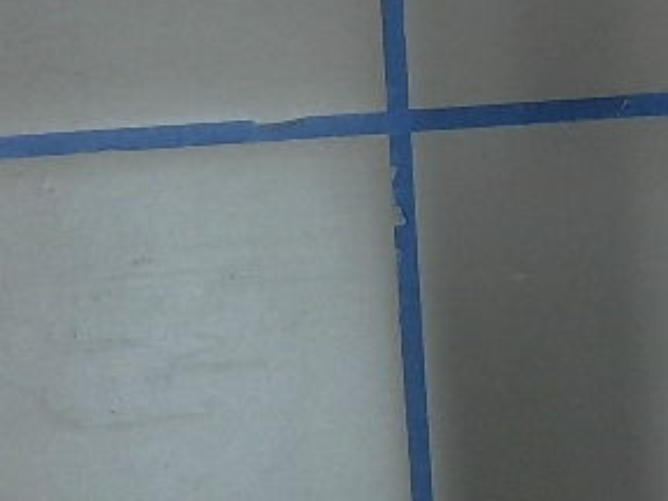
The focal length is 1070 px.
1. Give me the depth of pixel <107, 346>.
49.3 cm
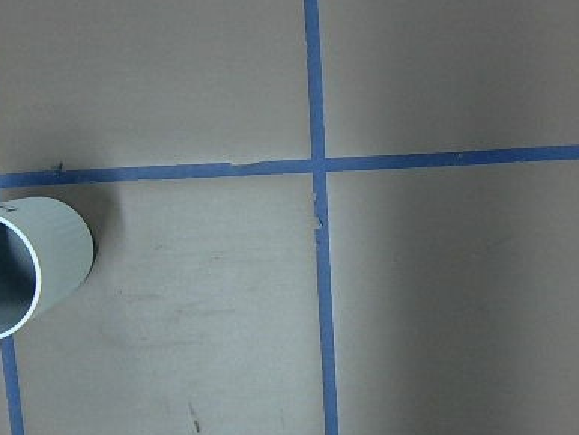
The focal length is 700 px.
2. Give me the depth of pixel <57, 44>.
50.3 cm
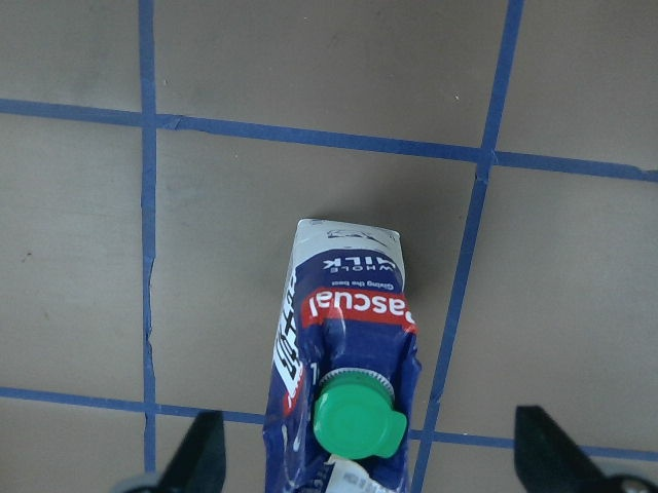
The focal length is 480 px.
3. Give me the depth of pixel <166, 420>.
40.9 cm
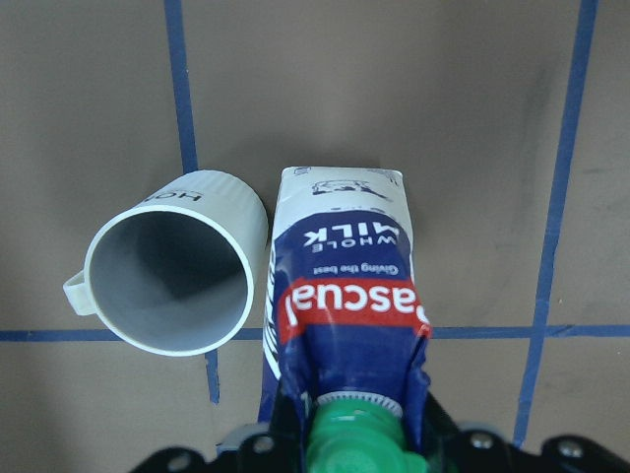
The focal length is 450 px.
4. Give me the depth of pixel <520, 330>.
33.6 cm
